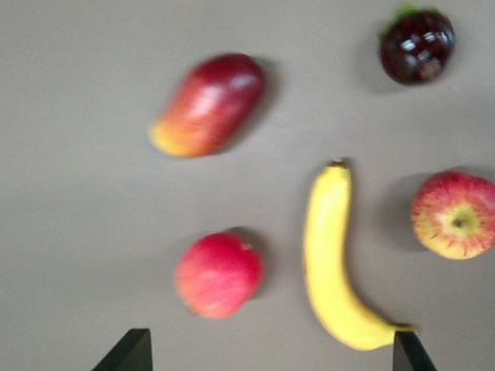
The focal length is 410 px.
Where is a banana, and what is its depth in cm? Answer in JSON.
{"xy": [332, 267], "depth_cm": 38.0}
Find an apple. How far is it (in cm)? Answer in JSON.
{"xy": [459, 216], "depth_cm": 32.4}
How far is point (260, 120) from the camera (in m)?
0.40
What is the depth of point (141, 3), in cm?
40.4
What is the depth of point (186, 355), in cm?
46.5
